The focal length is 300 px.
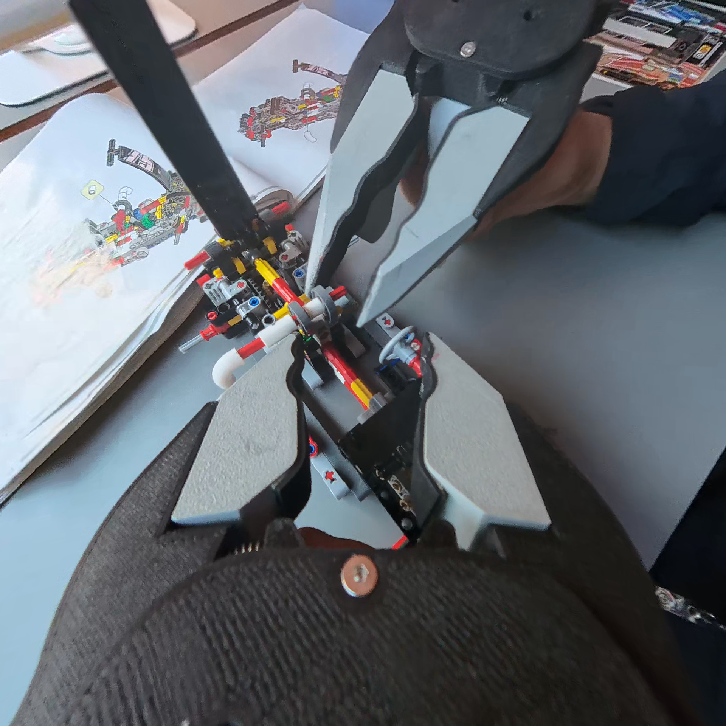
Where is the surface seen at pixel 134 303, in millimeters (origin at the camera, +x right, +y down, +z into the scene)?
(-146, -38, 195)

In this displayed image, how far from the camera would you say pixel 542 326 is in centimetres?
19.9

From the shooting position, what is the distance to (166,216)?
0.721 ft

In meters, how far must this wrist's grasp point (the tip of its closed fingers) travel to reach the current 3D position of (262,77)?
0.331

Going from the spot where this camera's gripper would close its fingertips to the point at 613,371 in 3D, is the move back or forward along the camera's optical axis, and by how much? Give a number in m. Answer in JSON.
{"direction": "forward", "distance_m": 0.034}

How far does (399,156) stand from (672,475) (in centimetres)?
21.6

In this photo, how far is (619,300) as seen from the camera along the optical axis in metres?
0.204

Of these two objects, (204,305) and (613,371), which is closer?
(613,371)

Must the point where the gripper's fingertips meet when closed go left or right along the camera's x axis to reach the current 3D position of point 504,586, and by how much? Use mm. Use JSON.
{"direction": "right", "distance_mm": 23}

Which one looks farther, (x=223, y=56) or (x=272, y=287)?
(x=223, y=56)

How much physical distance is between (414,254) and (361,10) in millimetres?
440

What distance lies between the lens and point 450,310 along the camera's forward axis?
0.206 metres

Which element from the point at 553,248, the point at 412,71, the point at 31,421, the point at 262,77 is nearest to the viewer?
the point at 412,71

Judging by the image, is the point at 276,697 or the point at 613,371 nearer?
the point at 276,697

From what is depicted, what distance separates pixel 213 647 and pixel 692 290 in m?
0.305

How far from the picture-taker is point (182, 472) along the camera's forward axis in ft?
0.231

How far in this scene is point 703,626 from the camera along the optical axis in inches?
6.92

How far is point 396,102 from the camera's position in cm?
13.0

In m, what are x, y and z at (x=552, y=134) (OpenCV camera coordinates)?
(0.071, -0.085, 0.113)

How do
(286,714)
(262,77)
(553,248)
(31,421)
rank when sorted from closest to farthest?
1. (286,714)
2. (31,421)
3. (553,248)
4. (262,77)

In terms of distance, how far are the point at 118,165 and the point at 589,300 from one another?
1.166ft

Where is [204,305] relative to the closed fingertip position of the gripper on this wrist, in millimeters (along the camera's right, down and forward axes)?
(-112, -25, 63)

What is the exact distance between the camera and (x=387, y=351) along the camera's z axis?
0.507 feet

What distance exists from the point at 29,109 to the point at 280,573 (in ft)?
1.659

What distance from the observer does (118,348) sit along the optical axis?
0.600 ft

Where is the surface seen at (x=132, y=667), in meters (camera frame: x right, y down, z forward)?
(-0.031, 0.041, 0.041)

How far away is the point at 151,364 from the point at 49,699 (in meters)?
0.189
